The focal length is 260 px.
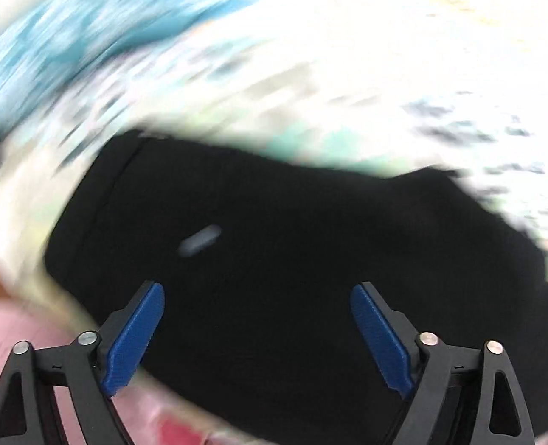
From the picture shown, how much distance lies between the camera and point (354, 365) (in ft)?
0.491

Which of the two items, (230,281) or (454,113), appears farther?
(454,113)

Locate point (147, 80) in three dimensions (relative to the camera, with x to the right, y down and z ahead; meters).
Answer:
(-0.167, -0.191, 0.285)

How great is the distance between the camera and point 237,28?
35.5 centimetres

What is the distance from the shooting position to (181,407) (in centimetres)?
14.0

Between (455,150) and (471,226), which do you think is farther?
(455,150)

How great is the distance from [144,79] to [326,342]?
0.366 meters

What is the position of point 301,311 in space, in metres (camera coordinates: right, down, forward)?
(0.019, 0.059, 0.165)

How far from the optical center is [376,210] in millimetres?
197

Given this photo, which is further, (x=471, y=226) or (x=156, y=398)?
(x=471, y=226)

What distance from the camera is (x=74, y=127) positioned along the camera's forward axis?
24.5 centimetres

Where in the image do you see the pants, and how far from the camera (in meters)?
(280, 229), 0.190 meters

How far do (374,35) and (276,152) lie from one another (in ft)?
1.213

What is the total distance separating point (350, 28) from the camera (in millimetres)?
380

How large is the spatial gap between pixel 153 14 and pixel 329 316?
50.6 centimetres

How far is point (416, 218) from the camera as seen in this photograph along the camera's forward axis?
0.197m

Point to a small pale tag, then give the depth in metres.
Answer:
(200, 239), 0.182 metres

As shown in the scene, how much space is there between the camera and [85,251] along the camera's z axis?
157mm

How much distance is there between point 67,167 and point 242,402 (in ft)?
0.925
